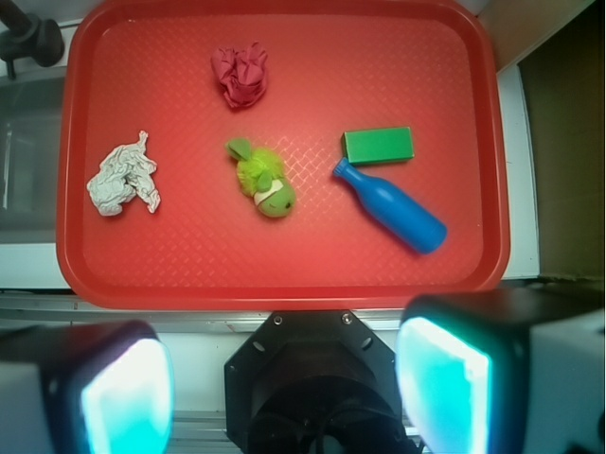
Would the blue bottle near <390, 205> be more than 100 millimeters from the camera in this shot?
Yes

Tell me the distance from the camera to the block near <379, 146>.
Approx. 272 millimeters

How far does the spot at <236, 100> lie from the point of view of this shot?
Approx. 270 millimeters

